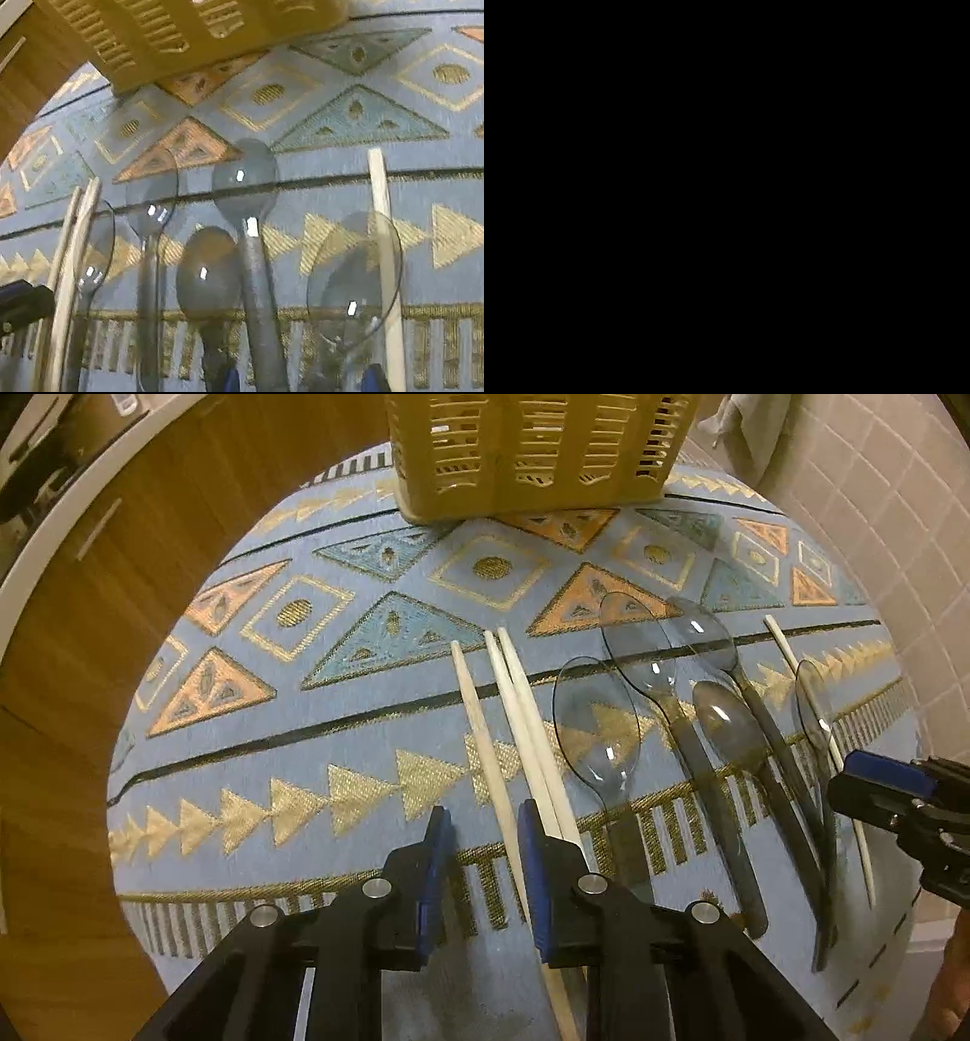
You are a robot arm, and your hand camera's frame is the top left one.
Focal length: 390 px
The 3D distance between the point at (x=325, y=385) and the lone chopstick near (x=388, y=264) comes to 5.3 centimetres.
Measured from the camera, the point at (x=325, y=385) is 12.9 centimetres away.
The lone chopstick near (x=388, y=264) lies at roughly 14.4 centimetres from the camera.
